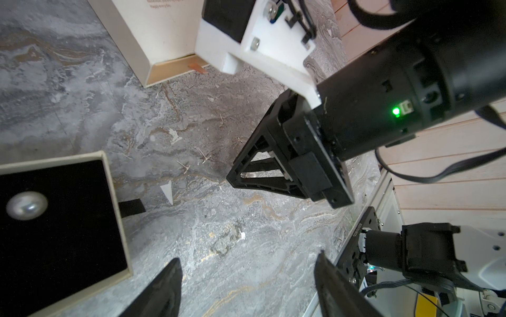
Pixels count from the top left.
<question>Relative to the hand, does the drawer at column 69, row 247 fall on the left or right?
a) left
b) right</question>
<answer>a) left</answer>
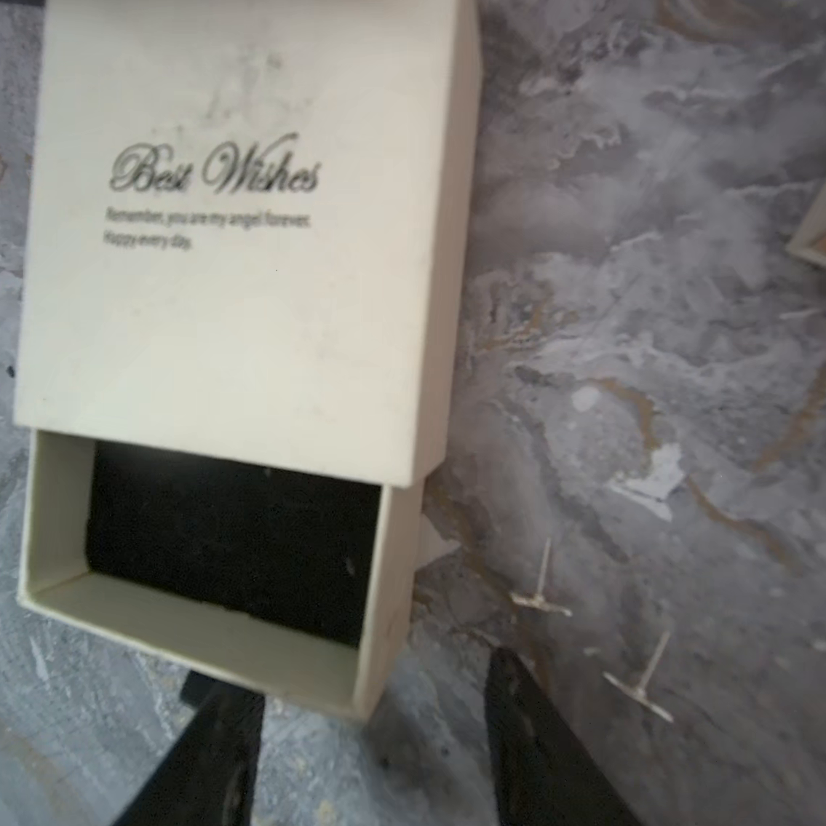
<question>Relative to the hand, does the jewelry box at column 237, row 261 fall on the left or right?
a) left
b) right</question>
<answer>a) left</answer>
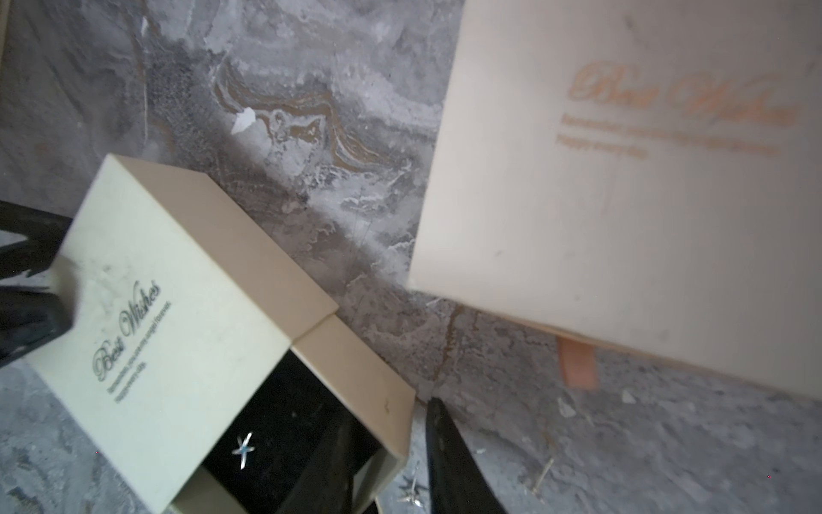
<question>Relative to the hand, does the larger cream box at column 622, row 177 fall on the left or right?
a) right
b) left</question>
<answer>a) right</answer>
